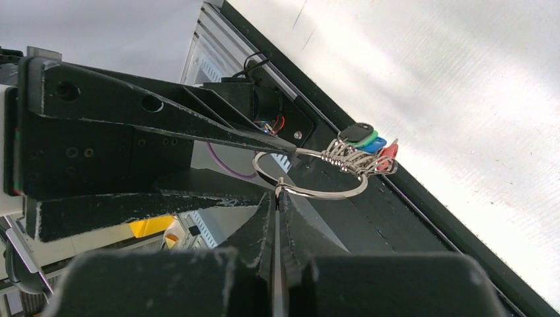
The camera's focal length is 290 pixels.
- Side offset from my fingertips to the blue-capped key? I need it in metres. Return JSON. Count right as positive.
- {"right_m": 0.090}
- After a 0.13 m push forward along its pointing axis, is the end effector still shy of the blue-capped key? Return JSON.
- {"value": false}
